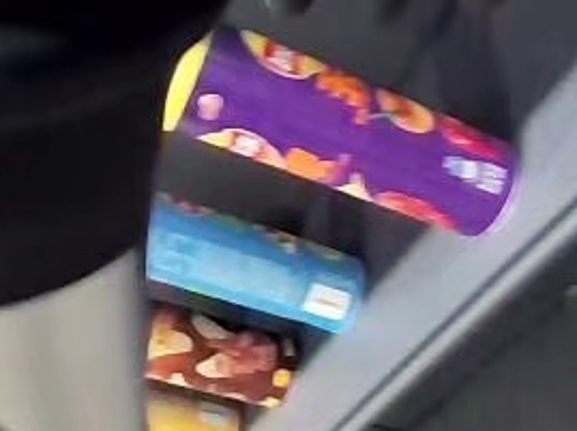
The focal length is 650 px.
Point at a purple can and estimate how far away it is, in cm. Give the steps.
Position in the image: (350, 131)
Edges: (332, 190), (370, 85)
Span in the image = √((370 − 332)² + (190 − 85)²) = 112 px
True span ≈ 6.0 cm
Depth = focal length × true span ÷ span in the image = 650 × 6.0 ÷ 112 = 34.8 cm
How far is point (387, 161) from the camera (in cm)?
34.5
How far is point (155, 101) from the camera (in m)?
0.065
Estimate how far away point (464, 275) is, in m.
0.396
